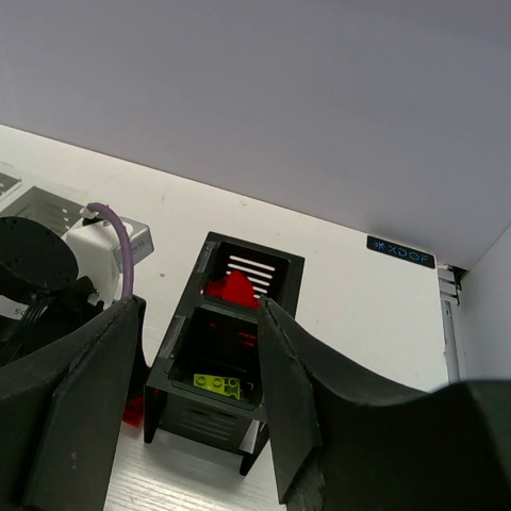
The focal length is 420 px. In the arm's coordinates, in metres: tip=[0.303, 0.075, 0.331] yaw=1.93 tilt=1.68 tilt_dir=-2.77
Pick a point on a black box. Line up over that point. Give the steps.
Black box: at (210, 340)
Going straight down, the gripper lands: below the picture
Gap right in the picture ≈ 0.029 m
Gap up in the picture ≈ 0.144 m
Picture right, in the arm's axes = (cos(yaw), sin(yaw)) = (cos(1.93), sin(1.93)) = (-0.352, 0.936)
Picture up, in the arm's axes = (-sin(yaw), cos(yaw)) = (-0.936, -0.352)
Move = gap right * picture right + gap up * picture up = 0.029 * (-0.352, 0.936) + 0.144 * (-0.936, -0.352) = (-0.145, -0.024) m
Goal = tip + move = (0.303, 0.075) + (-0.145, -0.024) = (0.158, 0.051) m
Length of the move = sqrt((-0.145)^2 + (-0.024)^2) = 0.147 m
Lined up before the move (within 0.02 m)? 0.147 >= 0.02, so no
